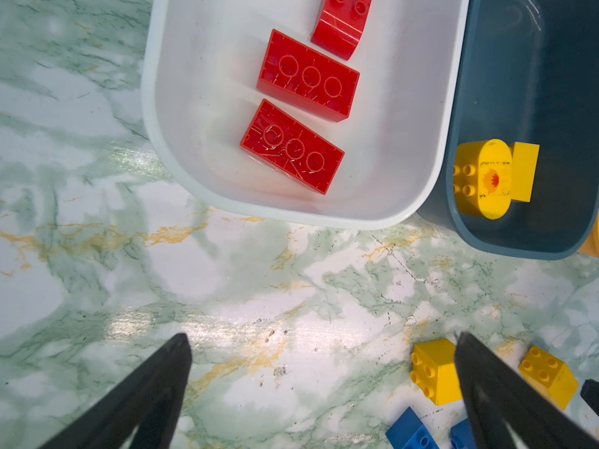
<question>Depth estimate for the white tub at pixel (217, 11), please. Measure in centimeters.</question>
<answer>17.9</answer>
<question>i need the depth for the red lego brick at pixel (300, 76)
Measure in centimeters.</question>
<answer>17.9</answer>
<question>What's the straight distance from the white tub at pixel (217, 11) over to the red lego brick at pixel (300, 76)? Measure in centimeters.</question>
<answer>6.9</answer>
